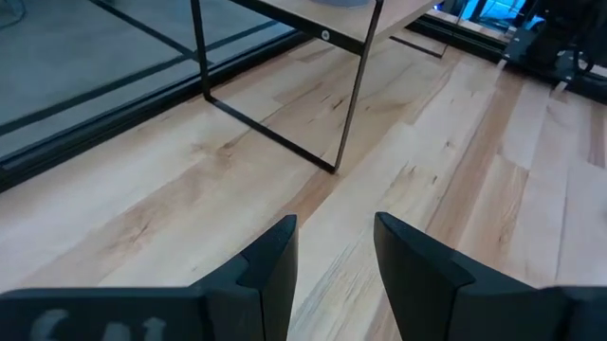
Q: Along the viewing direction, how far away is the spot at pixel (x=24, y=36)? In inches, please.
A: 78.1 inches
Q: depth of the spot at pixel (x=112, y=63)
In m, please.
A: 1.908 meters
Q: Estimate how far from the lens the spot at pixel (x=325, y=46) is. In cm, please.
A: 55.3 centimeters
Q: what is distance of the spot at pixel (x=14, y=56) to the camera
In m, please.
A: 1.829 meters
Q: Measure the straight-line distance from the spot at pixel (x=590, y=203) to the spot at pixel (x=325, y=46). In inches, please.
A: 17.6 inches
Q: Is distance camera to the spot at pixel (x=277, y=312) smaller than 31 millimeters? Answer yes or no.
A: no
